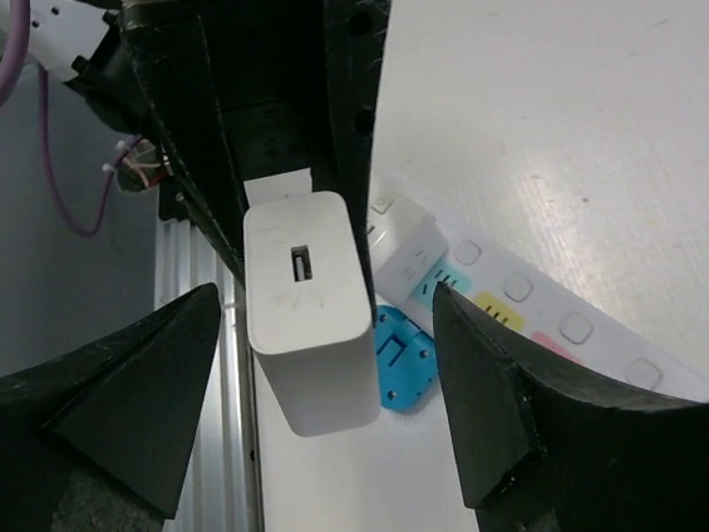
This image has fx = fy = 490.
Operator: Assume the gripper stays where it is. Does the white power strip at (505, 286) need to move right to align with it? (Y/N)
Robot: N
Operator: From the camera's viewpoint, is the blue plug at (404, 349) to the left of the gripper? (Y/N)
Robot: N
